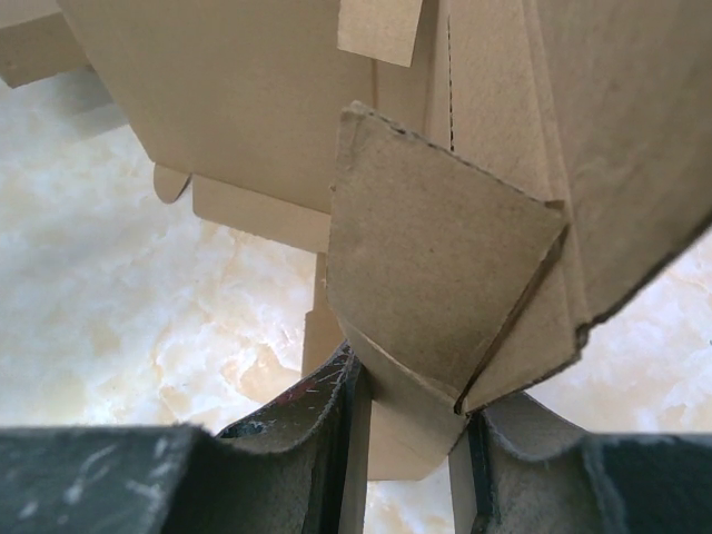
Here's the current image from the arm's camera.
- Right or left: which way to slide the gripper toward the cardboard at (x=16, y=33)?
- Left
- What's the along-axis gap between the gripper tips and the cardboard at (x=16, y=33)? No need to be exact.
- Roughly 190mm
